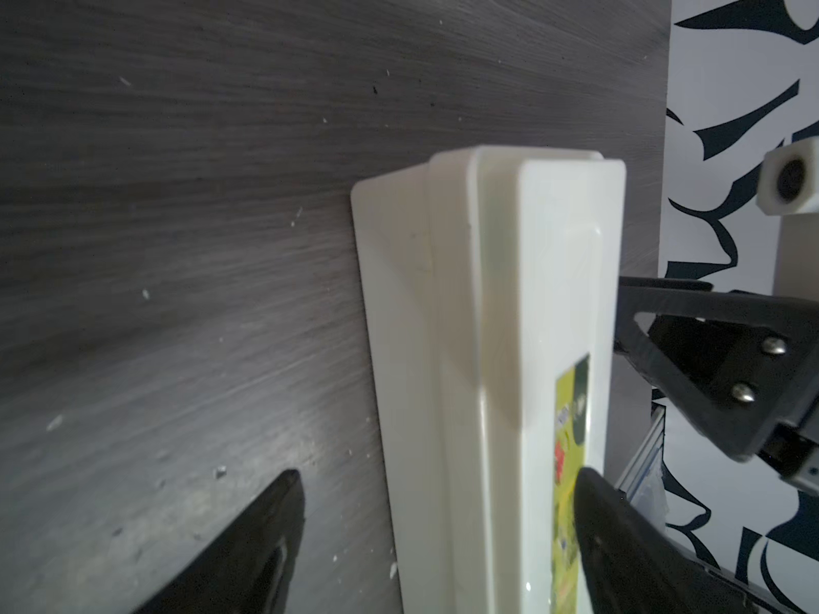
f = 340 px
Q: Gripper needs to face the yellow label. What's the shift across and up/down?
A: right by 5.4 centimetres / up by 0.2 centimetres
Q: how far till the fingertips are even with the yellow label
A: 3.9 centimetres
